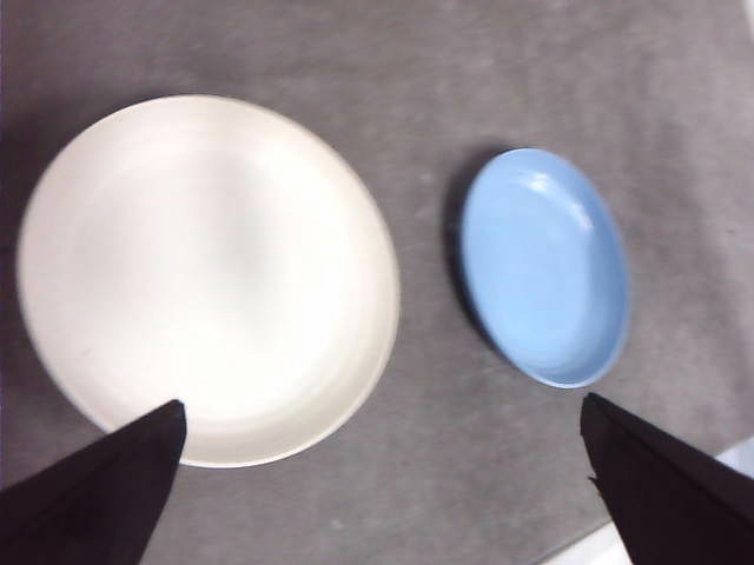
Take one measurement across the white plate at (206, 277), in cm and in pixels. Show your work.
Real size ~ 20.5 cm
Edge pixels: (29, 203), (388, 356)
Size in the image = sqrt((388 - 29)**2 + (356 - 203)**2) = 390 px
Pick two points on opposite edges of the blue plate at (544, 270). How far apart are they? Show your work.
Real size ~ 19.8 cm
Edge pixels: (543, 150), (543, 383)
Size in the image = 383 - 150 = 233 px
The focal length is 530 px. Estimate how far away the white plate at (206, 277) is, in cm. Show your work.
Depth = focal length * real size / size in the image = 530 * 20.5 / 390 = 27.9 cm
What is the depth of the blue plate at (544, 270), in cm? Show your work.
Depth = focal length * real size / size in the image = 530 * 19.8 / 233 = 45.0 cm
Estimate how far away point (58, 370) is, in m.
0.243
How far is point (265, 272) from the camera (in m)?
0.328
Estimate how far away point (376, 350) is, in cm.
34.0
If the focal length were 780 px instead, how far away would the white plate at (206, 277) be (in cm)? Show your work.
Depth = focal length * real size / size in the image = 780 * 20.5 / 390 = 41.0 cm
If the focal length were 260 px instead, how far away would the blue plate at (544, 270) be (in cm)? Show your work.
Depth = focal length * real size / size in the image = 260 * 19.8 / 233 = 22.1 cm
